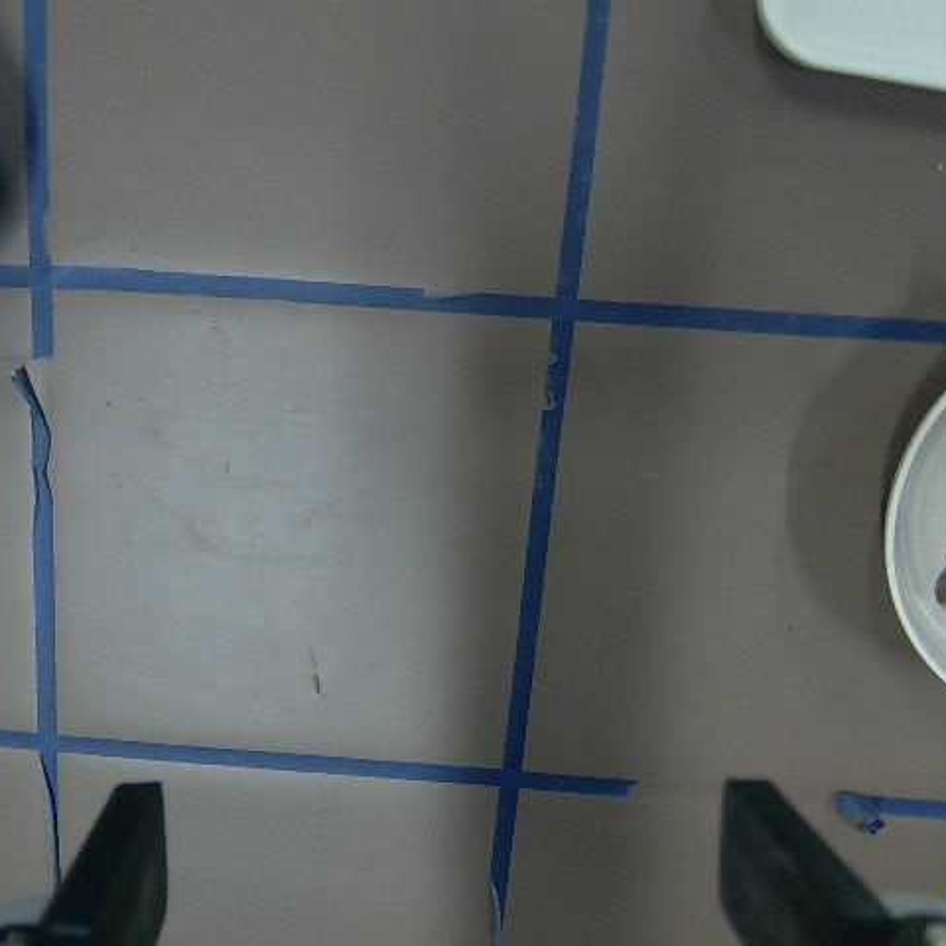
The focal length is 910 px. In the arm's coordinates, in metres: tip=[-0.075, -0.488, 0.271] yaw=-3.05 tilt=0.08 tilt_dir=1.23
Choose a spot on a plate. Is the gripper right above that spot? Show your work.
Plate: pixel (943, 472)
Where the gripper would land: (414, 486)
Error right in the picture ≈ 0.240 m
Error up in the picture ≈ 0.003 m
Picture right, in the arm's axes = (cos(yaw), sin(yaw)) = (cos(-3.05), sin(-3.05)) = (-0.996, -0.091)
Picture up, in the arm's axes = (-sin(yaw), cos(yaw)) = (0.091, -0.996)
Move = error right × picture right + error up × picture up = 0.240 × (-0.996, -0.091) + 0.003 × (0.091, -0.996) = (-0.239, -0.025) m
Goal = tip + move = (-0.075, -0.488) + (-0.239, -0.025) = (-0.314, -0.513) m
Distance to move = √((-0.239)² + (-0.025)²) = 0.240 m
Lined up (within 0.02 m)? 0.240 ≥ 0.02, so no
